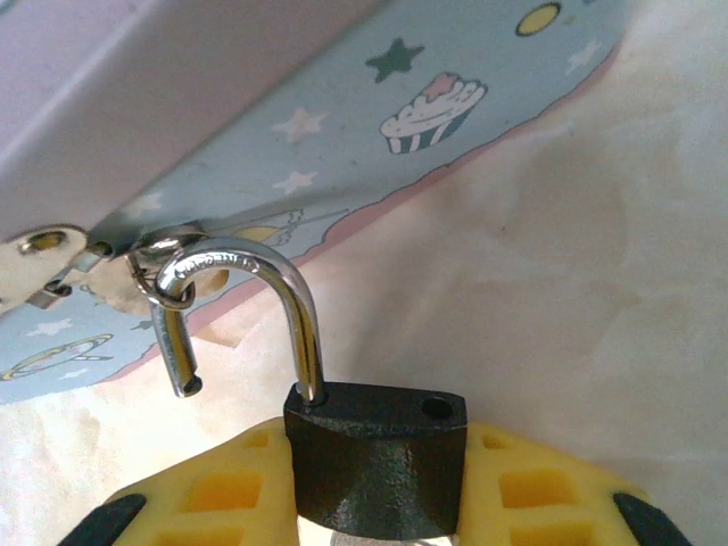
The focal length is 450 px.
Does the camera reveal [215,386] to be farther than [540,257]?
Yes

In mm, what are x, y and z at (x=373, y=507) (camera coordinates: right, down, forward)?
(2, 39, 76)

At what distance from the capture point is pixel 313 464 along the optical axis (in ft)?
0.257

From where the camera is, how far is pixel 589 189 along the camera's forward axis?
8.4 centimetres

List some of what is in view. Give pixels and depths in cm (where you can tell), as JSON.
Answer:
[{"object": "pale worktop", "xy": [569, 286], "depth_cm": 8.6}, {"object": "padlock", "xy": [377, 449], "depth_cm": 7.4}, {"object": "blue cartoon tin", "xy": [341, 126]}, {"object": "small metal ring", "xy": [154, 259]}]

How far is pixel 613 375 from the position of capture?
0.083m

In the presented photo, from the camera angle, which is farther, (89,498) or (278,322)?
(89,498)

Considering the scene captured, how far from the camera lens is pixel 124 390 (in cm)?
14.0

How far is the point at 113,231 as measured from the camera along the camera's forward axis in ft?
0.198

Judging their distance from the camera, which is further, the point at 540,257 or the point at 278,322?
the point at 278,322

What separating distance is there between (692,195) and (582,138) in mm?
21

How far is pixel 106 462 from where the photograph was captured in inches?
5.68

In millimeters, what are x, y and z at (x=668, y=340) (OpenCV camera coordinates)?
(54, 11, 79)

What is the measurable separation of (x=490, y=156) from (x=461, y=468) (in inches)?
2.38

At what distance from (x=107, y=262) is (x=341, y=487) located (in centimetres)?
5.2

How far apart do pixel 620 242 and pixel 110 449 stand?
15.6 cm

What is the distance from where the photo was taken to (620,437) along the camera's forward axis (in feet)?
0.271

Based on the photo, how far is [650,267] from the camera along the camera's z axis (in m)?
0.080
